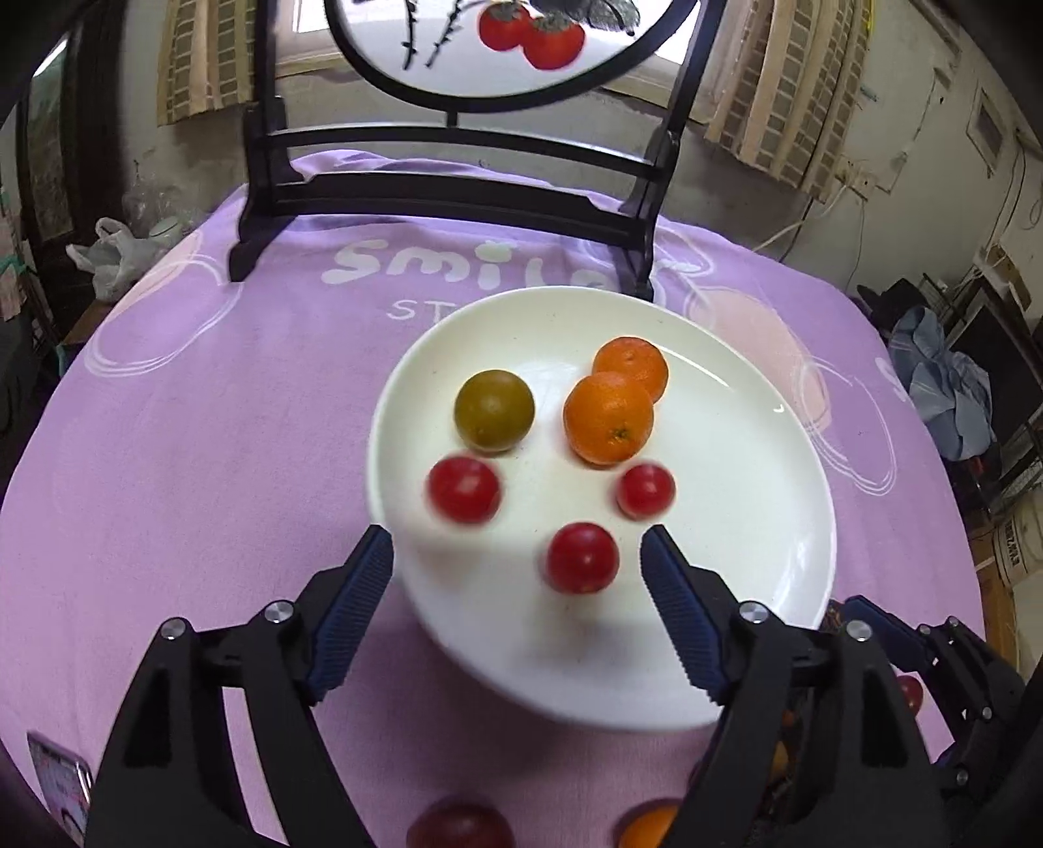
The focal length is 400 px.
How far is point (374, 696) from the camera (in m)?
0.13
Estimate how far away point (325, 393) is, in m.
0.21
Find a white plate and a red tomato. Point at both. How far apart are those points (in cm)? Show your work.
White plate: at (751, 513), depth ≈ 20.4 cm
Red tomato: at (461, 484), depth ≈ 16.2 cm
Difference in the image plane ≈ 16.4 cm
Depth difference = 20.4 - 16.2 = 4.2 cm
Straight-line distance = √(difference in the image plane² + depth difference²) = √(16.4² + 4.2²) = 16.9 cm
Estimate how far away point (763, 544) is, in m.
0.19
